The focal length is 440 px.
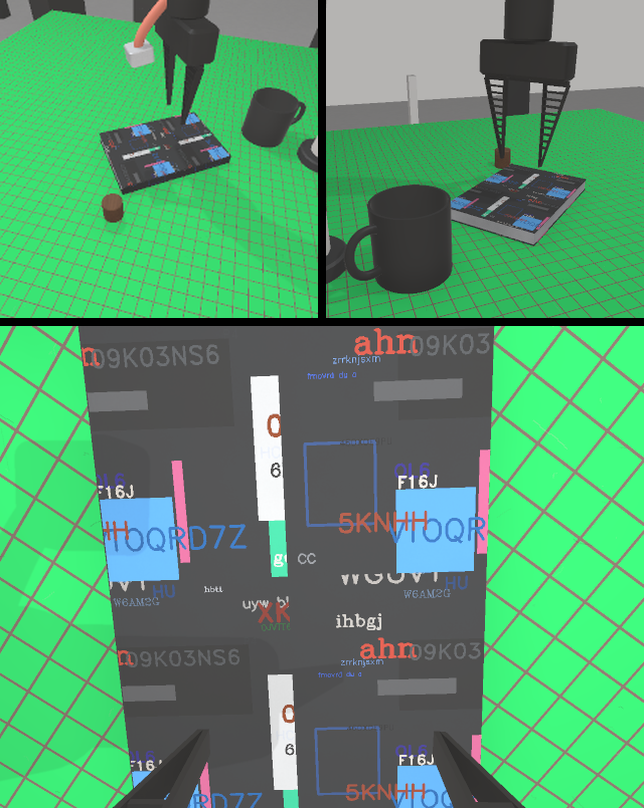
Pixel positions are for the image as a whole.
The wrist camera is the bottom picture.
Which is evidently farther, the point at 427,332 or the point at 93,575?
the point at 93,575

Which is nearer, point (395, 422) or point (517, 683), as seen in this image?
point (395, 422)

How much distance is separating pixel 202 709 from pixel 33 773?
10.2 centimetres

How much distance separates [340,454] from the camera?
16.5cm

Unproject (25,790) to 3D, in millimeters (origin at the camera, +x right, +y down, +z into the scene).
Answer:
(-144, 109, 213)

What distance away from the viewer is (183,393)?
6.37 inches

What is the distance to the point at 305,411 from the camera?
0.162 metres

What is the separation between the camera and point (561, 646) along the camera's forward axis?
0.645 ft

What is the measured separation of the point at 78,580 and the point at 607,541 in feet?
0.761

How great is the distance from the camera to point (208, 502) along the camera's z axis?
0.169 meters

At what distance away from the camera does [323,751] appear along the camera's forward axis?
0.186 meters

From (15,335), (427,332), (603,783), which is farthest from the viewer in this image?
(603,783)

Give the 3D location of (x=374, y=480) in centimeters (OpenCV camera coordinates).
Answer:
(2.0, -3.3, 16.6)

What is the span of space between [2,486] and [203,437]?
9.7 centimetres

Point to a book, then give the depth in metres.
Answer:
(296, 552), 0.171 metres

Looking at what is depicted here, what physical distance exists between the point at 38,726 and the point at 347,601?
0.161 m

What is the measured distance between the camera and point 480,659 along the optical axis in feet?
0.583

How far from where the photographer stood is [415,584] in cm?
17.3
